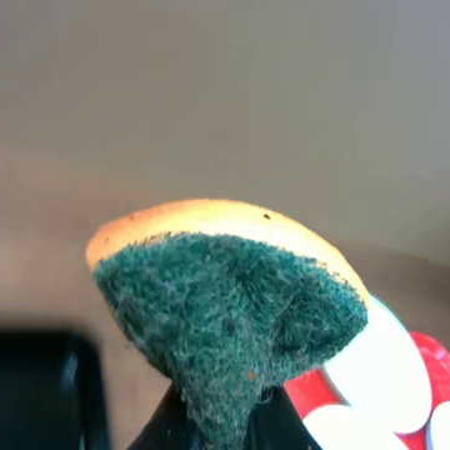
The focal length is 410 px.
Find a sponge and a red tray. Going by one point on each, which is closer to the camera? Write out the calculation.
Sponge: pixel (235, 311), depth ≈ 7.1 cm
Red tray: pixel (310, 393), depth ≈ 43.4 cm
Depths: 7.1 < 43.4
Answer: sponge
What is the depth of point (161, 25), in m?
0.405
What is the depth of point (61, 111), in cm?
44.1
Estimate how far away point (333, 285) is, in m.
0.075
